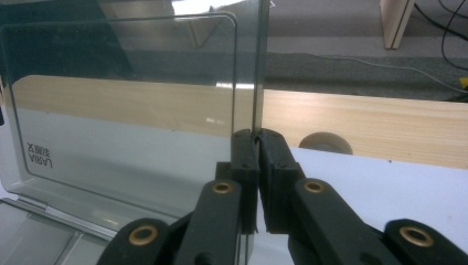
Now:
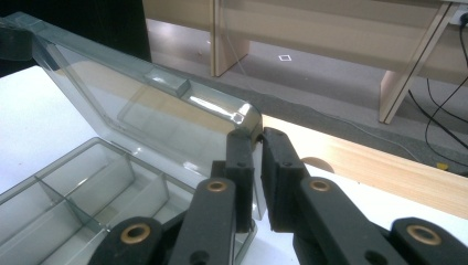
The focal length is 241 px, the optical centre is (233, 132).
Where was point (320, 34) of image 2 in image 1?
out of view
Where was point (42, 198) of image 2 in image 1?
out of view
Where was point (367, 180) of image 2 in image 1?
[397, 148]
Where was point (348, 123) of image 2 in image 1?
[351, 59]
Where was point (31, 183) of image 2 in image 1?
out of view
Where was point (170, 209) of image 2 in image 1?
out of view
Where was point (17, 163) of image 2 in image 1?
out of view
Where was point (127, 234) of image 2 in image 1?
on the gripper
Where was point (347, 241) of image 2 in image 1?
on the gripper
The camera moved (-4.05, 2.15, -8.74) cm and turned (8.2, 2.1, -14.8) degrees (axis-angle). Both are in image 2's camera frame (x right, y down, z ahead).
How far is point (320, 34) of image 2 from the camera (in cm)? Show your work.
Same point in image 1: out of view, so can't triangulate
Depth by eye ≈ 138.5 cm
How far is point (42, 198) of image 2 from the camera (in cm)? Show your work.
Same point in image 1: out of view, so can't triangulate
Depth by eye ≈ 22.8 cm
